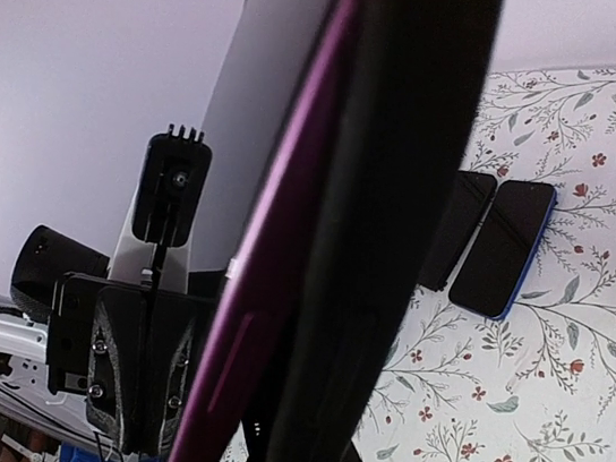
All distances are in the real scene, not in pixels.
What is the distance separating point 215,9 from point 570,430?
2.647 ft

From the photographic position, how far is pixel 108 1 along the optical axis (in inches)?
21.84

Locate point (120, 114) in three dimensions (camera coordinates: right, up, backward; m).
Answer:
(-0.337, 0.211, -0.620)

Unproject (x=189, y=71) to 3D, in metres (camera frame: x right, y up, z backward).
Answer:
(-0.219, 0.298, -0.657)

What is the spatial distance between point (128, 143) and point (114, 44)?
0.19 meters

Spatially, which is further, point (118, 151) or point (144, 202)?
point (118, 151)

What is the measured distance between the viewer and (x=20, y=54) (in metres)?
0.51

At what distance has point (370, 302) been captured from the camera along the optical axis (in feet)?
0.14

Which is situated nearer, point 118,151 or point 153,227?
point 153,227

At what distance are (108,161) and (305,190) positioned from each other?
701mm

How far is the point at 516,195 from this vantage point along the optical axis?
14.02 inches

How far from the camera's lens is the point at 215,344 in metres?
0.05

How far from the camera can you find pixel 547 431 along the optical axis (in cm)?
22.3

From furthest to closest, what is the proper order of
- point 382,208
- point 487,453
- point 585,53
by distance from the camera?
point 585,53
point 487,453
point 382,208

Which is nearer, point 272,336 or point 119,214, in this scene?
point 272,336

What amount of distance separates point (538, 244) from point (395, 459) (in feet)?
0.78

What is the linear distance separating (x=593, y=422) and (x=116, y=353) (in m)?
0.30

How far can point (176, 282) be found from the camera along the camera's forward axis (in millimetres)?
174

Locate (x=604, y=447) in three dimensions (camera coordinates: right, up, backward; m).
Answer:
(0.206, -0.148, -0.183)

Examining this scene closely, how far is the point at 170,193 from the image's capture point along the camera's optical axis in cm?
16.3

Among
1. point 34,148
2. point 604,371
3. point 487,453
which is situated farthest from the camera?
point 34,148

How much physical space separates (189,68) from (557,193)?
2.067ft

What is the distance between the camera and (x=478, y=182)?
40.9cm
